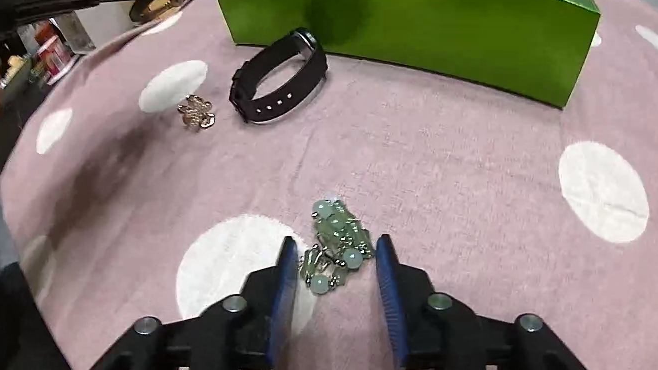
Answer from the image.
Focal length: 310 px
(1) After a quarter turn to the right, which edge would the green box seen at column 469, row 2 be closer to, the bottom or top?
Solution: Bottom
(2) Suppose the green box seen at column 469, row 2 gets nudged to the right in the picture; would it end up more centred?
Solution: No
